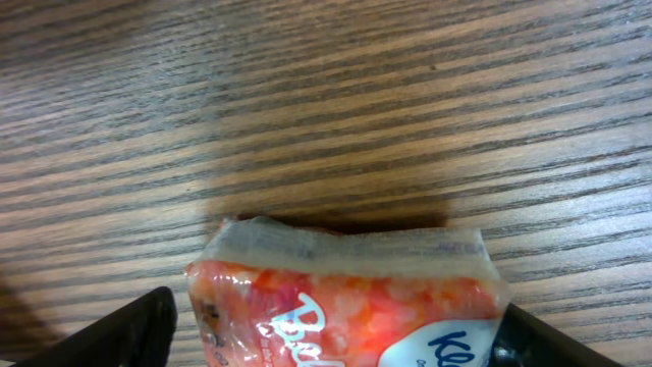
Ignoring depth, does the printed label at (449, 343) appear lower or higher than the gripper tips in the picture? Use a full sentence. The printed label at (449, 343) is lower in the picture.
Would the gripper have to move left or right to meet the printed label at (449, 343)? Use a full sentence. Measured against the claw, the printed label at (449, 343) lies right.
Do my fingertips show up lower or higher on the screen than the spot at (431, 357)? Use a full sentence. In the image, the fingertips appear higher than the spot at (431, 357).
